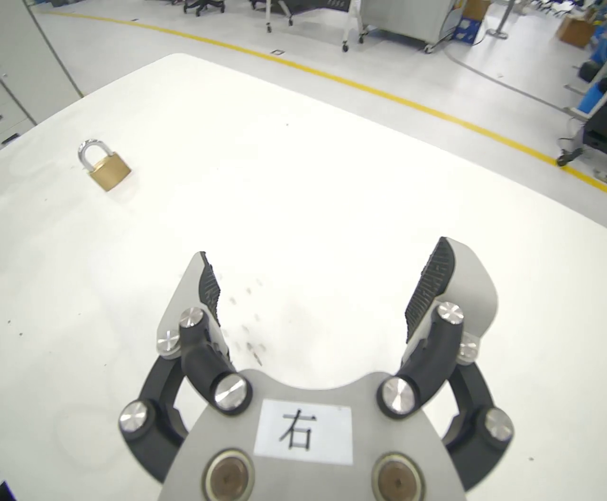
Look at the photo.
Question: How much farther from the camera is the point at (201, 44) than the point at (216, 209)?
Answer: 215.2 centimetres

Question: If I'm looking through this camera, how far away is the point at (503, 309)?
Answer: 21.3 centimetres

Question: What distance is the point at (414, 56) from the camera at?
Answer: 219.8 centimetres

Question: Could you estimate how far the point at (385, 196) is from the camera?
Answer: 28.5 centimetres

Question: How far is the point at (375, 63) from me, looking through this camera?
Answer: 209.1 centimetres

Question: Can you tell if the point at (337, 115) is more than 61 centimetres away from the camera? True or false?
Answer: false

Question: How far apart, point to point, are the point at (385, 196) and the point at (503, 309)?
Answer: 17.2 centimetres

